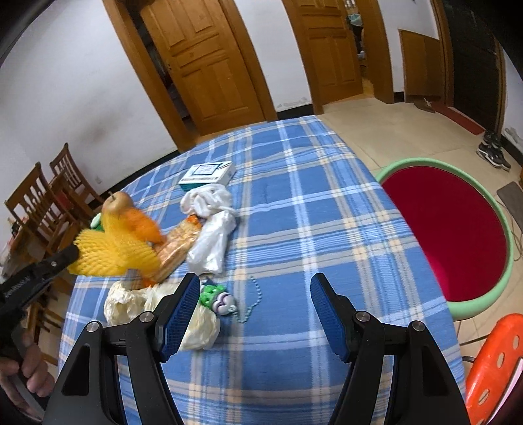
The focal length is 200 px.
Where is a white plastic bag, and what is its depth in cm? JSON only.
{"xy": [206, 254], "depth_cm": 18.9}
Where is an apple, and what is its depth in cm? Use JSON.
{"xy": [118, 201], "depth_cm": 29.7}
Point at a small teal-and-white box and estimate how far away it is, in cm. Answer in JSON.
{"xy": [200, 174], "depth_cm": 30.7}
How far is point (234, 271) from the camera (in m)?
0.196
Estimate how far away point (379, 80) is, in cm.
147.5
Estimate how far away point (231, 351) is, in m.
0.143
